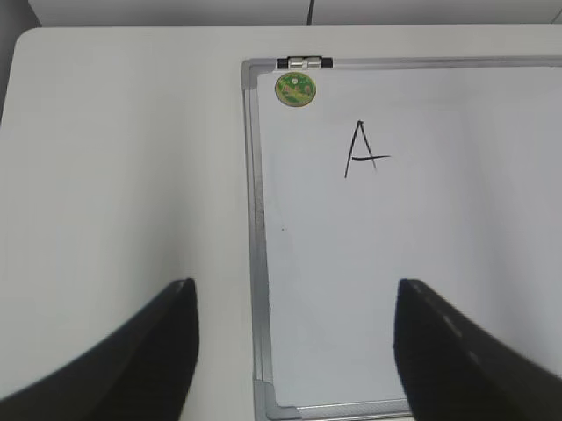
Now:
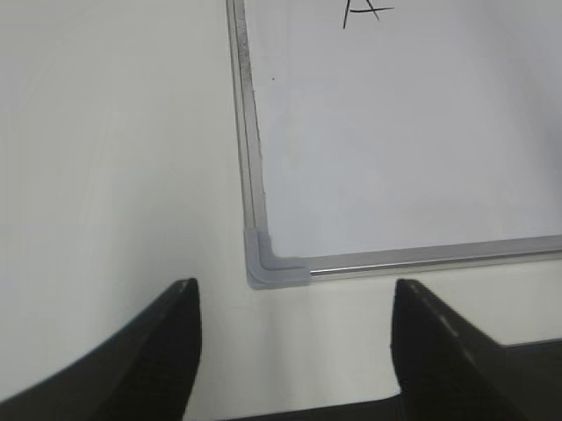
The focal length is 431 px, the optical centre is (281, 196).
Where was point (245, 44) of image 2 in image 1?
[260, 192]
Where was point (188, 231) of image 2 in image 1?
[210, 380]
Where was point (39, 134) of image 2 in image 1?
[90, 282]
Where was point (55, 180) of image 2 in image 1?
[104, 328]
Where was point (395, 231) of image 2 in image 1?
[373, 385]
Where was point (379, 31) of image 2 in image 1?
[376, 180]
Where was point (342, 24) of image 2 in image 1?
[344, 173]
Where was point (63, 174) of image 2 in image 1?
[110, 322]
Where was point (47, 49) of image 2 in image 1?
[92, 192]
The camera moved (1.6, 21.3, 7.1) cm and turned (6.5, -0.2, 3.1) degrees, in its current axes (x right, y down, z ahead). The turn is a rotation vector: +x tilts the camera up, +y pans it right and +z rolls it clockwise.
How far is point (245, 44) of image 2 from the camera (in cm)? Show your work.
In image 1: (260, 192)
Lens distortion: small
With the camera's turn undone = (260, 192) rotated by (-6.5, 0.2, -3.1) degrees = (263, 242)
Disparity in y = 242 - 44 = 198 px
Pixels from centre = 242 - 196 = 46 px
Depth = (focal length * move down - pixels from centre * move ahead) / disparity = (431 * 21.3 - 46 * 7.1) / 198 = (9180.3 - 326.6) / 198 = 8853.7 / 198 = 44.7 cm
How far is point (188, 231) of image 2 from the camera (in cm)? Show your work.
In image 1: (210, 380)
Lens distortion: small
With the camera's turn undone = (210, 380) rotated by (-6.5, 0.2, -3.1) degrees = (219, 445)
Disparity in y = 445 - 231 = 214 px
Pixels from centre = 445 - 196 = 249 px
Depth = (focal length * move down - pixels from centre * move ahead) / disparity = (431 * 21.3 - 249 * 7.1) / 214 = (9180.3 - 1767.9) / 214 = 7412.4 / 214 = 34.6 cm
